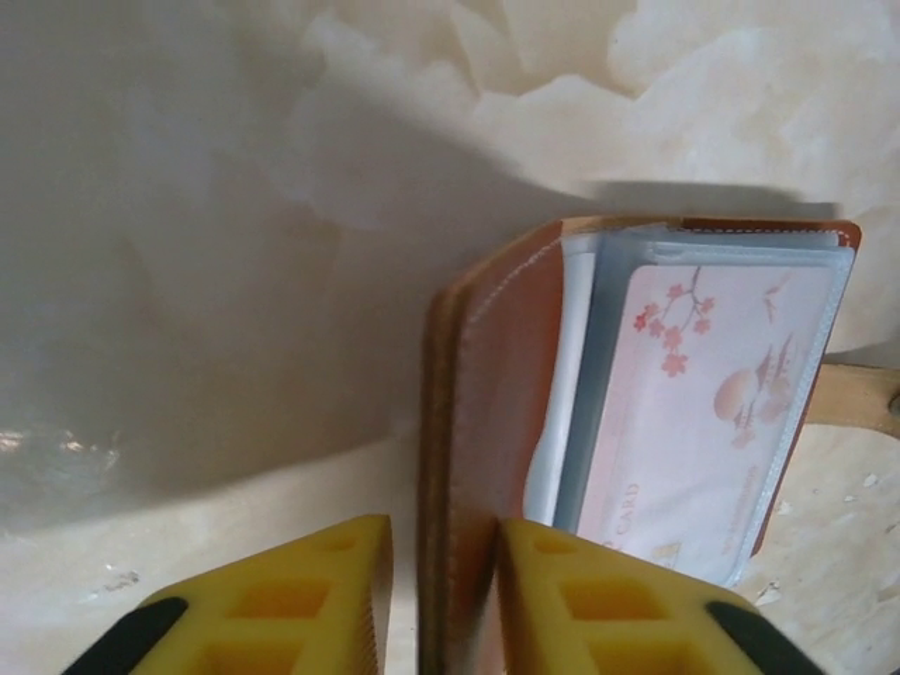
Splitting the image down the middle and listing items per half, on which half's list, right or left, does the pale pink blossom-printed card at pixel [713, 345] appear?
Right.

To move the pale pink blossom-printed card at pixel [713, 345] farther from the middle of the picture, which way would it have to go, right or left?
Right.

